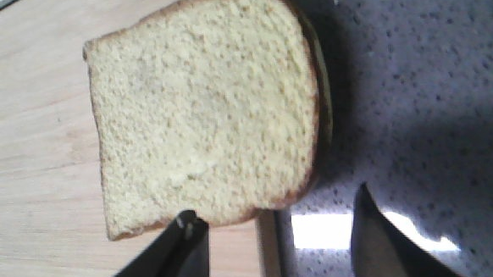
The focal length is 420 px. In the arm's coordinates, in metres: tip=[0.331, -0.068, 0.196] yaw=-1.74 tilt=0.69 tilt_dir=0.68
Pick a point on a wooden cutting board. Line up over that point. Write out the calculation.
Wooden cutting board: pixel (57, 256)
Going straight down, the gripper lands at: (380, 203)
Offset right in the picture ≈ -0.225 m
Offset up in the picture ≈ -0.044 m
Picture right, in the arm's axes = (cos(yaw), sin(yaw)) = (cos(-1.74), sin(-1.74)) = (-0.168, -0.986)
Picture up, in the arm's axes = (-sin(yaw), cos(yaw)) = (0.986, -0.168)
Move = offset right × picture right + offset up × picture up = -0.225 × (-0.168, -0.986) + (-0.044) × (0.986, -0.168) = (-0.006, 0.229) m
Goal = tip + move = (0.331, -0.068) + (-0.006, 0.229) = (0.325, 0.161) m
Distance to move = √((-0.006)² + 0.229²) = 0.229 m
Already lined up (within 0.02 m)? 0.229 ≥ 0.02, so no
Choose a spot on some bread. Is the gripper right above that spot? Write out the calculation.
Bread: pixel (204, 90)
Going straight down, the gripper lands at: (380, 203)
Offset right in the picture ≈ -0.073 m
Offset up in the picture ≈ 0.055 m
Picture right, in the arm's axes = (cos(yaw), sin(yaw)) = (cos(-1.74), sin(-1.74)) = (-0.168, -0.986)
Picture up, in the arm's axes = (-sin(yaw), cos(yaw)) = (0.986, -0.168)
Move = offset right × picture right + offset up × picture up = -0.073 × (-0.168, -0.986) + 0.055 × (0.986, -0.168) = (0.066, 0.063) m
Goal = tip + move = (0.331, -0.068) + (0.066, 0.063) = (0.397, -0.005) m
Distance to move = √(0.066² + 0.063²) = 0.091 m
Lined up (within 0.02 m)? 0.091 ≥ 0.02, so no
